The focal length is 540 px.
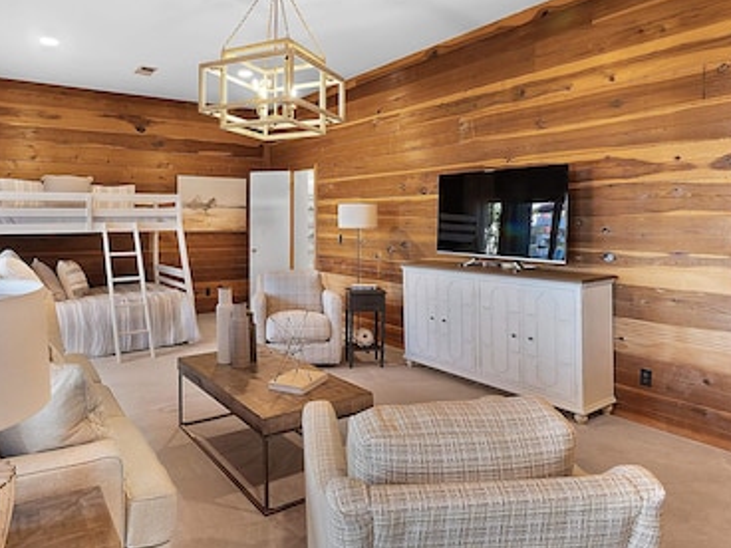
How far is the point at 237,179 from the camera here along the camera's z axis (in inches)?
278

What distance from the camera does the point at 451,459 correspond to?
1.30 m

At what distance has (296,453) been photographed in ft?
10.0

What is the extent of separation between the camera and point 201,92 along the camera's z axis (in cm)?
263

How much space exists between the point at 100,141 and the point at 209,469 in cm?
463

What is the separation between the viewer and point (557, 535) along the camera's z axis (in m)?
1.22

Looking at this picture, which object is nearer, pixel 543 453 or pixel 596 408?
pixel 543 453

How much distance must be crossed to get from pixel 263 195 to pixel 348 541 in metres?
6.14

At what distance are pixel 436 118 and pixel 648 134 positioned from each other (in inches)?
74.3

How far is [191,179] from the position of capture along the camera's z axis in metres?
6.65

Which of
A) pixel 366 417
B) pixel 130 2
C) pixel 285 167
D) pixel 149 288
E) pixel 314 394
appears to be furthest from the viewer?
pixel 285 167

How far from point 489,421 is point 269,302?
12.3ft

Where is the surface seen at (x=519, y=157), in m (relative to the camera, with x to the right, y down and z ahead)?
(1.17, -0.91, 4.27)

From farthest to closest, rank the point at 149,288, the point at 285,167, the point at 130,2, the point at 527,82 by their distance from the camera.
1. the point at 285,167
2. the point at 149,288
3. the point at 527,82
4. the point at 130,2

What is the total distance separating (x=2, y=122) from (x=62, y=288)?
1998mm

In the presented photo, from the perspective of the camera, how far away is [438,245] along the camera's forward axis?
15.9ft

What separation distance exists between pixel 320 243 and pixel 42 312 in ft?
17.7

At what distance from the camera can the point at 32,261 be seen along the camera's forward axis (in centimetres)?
540

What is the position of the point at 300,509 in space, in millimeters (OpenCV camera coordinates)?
(-308, 1050, 2546)

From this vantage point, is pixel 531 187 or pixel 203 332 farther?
pixel 203 332

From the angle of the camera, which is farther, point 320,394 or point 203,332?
point 203,332

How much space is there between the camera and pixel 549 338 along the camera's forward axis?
3.69 meters

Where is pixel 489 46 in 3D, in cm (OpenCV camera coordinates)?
(100, -187, 440)
